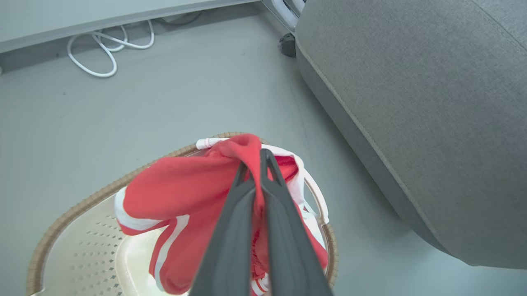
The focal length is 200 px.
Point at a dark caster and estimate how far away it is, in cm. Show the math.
Pixel: (288, 44)
Edge pixels: (287, 33), (288, 56)
Apparent size = √((288 - 287)² + (56 - 33)²) = 23 px
Actual size ≈ 6.3 cm
Depth = focal length × actual size / apparent size = 200 × 6.3 / 23 = 54.8 cm
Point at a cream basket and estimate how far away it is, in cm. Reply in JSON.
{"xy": [82, 254], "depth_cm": 22.7}
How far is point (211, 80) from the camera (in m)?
0.50
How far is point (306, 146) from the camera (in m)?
0.48
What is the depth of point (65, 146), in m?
0.36
